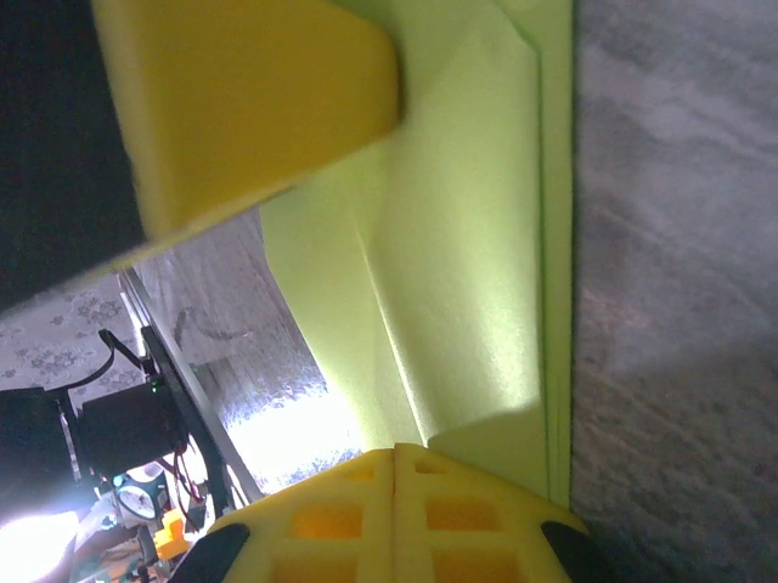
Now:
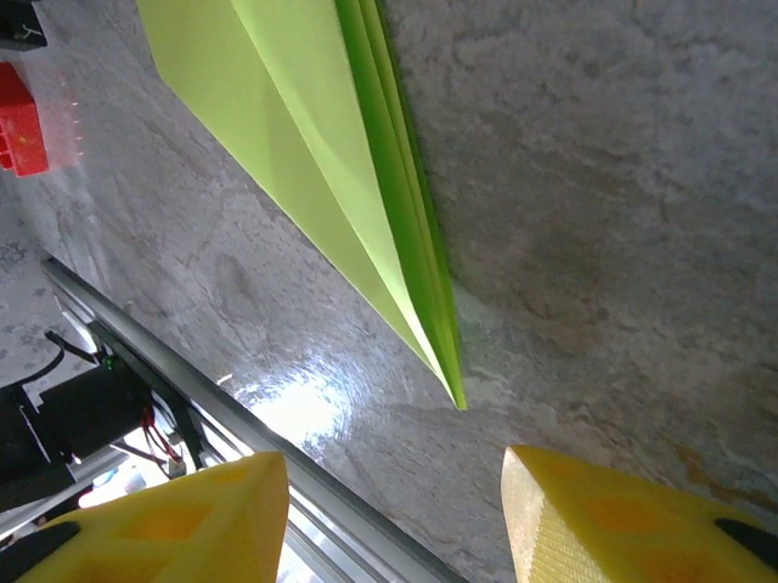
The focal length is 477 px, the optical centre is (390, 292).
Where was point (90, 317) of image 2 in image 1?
[145, 319]
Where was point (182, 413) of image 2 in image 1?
[215, 468]
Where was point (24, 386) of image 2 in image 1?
[70, 392]
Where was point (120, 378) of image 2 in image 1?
[162, 404]
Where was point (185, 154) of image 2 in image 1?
[288, 320]
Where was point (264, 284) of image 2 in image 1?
hidden
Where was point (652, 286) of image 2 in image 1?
out of view
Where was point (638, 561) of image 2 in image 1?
on the gripper
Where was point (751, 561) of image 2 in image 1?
on the gripper
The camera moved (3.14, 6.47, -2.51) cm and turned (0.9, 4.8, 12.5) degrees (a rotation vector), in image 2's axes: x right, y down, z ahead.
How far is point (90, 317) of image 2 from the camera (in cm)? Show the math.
Same point in image 1: (145, 319)
Lens distortion: small
Without the rotation = (145, 319) rotated by (-0.9, -4.8, -12.5) degrees = (105, 387)
Parallax in y = 387 - 317 = 70 px
Pixels from centre = 387 - 292 = 95 px
Depth = (focal length * move down - pixels from centre * move ahead) / parallax = (477 * 6.47 - 95 * (-2.51)) / 70 = (3086.19 - (-238.45)) / 70 = 3324.64 / 70 = 47.5 cm
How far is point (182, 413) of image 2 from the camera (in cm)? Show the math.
Same point in image 1: (215, 468)
Lens distortion: small
Without the rotation = (215, 468) rotated by (-0.9, -4.8, -12.5) degrees = (213, 522)
Parallax in y = 522 - 413 = 109 px
Pixels from centre = 522 - 292 = 230 px
Depth = (focal length * move down - pixels from centre * move ahead) / parallax = (477 * 6.47 - 230 * (-2.51)) / 109 = (3086.19 - (-577.3)) / 109 = 3663.49 / 109 = 33.6 cm
